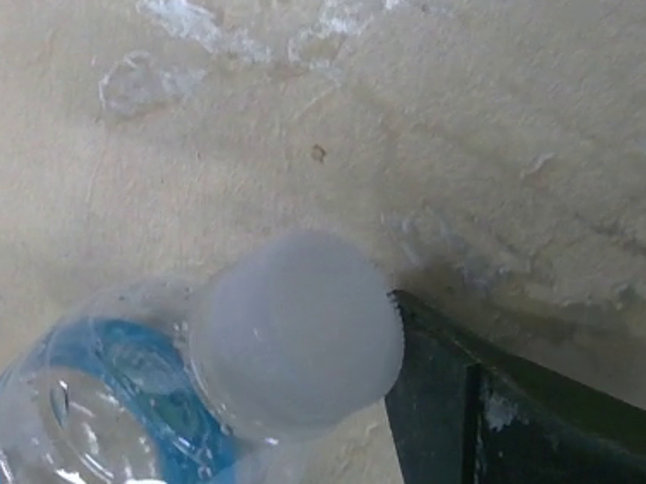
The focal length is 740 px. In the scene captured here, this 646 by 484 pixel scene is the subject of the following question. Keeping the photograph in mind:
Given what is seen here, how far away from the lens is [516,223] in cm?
13.7

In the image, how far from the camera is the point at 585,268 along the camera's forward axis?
0.442 ft

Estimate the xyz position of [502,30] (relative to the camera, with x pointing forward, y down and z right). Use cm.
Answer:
(12.4, -3.4, 2.8)

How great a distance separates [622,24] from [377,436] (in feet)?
0.33

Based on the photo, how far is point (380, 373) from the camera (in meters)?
0.13

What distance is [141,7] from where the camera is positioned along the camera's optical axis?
0.503 feet

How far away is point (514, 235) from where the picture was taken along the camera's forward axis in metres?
0.14

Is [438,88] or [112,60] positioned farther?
[112,60]

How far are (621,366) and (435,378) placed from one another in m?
0.04

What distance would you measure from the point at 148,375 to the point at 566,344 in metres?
0.08

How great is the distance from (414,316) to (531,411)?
4.4 cm

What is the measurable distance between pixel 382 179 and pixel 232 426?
0.178ft

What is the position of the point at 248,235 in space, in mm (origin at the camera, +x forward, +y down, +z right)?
(167, -1, -17)

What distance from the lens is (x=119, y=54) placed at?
0.532 feet

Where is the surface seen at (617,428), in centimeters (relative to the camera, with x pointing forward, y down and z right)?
(8.8, 2.0, 3.1)

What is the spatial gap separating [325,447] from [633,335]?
7.8 centimetres

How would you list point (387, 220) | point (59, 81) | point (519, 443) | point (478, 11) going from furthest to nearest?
point (59, 81)
point (387, 220)
point (478, 11)
point (519, 443)

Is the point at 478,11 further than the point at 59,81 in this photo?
No

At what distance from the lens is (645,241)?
128mm

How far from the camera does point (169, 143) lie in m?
0.17

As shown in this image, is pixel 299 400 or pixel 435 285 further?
pixel 435 285

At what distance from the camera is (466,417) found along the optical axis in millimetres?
108

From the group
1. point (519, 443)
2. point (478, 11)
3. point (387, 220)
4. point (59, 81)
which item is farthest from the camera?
point (59, 81)
